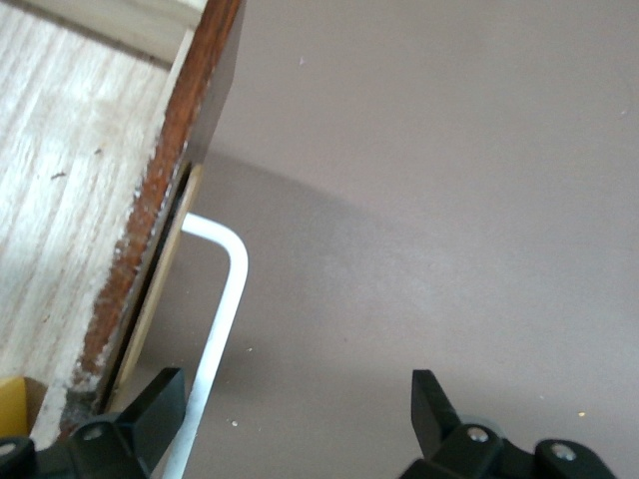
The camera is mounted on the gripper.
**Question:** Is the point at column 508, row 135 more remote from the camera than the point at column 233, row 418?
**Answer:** Yes.

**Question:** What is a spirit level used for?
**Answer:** A spirit level is used to check whether a surface is perfectly horizontal or vertical.

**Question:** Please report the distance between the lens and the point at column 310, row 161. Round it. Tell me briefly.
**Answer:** 12 inches from the camera.

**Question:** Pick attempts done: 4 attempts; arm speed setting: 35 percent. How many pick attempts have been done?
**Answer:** 4 pick attempts have been done.

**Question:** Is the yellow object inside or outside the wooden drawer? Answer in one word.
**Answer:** Inside

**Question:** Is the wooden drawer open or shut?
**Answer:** The wooden drawer is open.

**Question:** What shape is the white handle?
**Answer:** A bar with a rounded bend

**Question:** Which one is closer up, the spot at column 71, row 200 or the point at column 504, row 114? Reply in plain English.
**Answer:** The spot at column 71, row 200, by the look of it.

